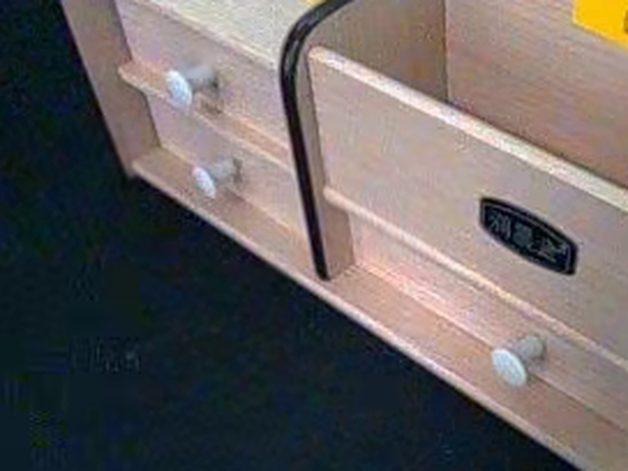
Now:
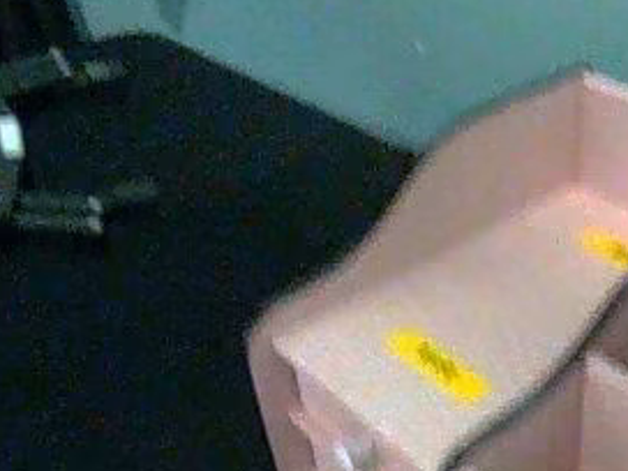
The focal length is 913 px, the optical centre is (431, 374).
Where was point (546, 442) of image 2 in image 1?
[406, 29]
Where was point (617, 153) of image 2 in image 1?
out of view
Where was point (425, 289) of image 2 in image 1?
out of view
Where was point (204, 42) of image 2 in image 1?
out of view
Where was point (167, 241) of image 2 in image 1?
out of view
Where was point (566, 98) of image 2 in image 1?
out of view
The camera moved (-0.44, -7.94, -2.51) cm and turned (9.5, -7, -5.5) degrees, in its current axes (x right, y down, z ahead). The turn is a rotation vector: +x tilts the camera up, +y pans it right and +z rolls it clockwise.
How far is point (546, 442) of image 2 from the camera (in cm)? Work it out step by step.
Match in image 1: (406, 29)
Lens distortion: small
Without the rotation = (406, 29) rotated by (-9.5, 7, 5.5) degrees = (541, 196)
Parallax in y = 196 - 442 = -246 px
Pixels from centre = 196 - 374 = -178 px
Depth = (focal length × move down - pixels from centre × move ahead) / parallax = (913 × (-7.94) - (-178) × (-2.51)) / (-246) = (-7249.22 - 446.78) / (-246) = -7696 / (-246) = 31.3 cm
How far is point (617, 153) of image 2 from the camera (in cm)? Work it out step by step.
Match in image 1: out of view, so can't triangulate
Depth by eye ≈ 40.4 cm
